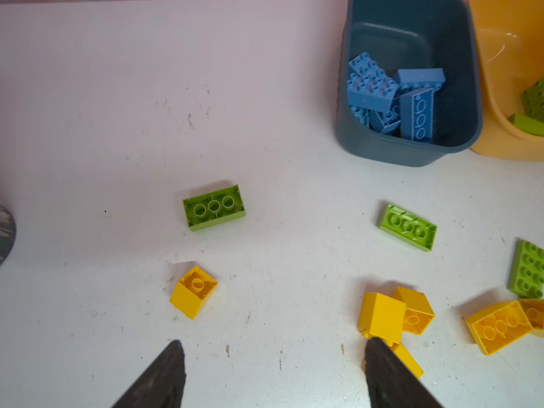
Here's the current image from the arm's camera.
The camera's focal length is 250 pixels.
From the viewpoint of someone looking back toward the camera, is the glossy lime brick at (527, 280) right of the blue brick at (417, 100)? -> No
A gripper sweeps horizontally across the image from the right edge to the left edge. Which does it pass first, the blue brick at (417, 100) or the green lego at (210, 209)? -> The blue brick
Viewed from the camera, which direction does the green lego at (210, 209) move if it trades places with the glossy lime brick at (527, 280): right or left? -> Right
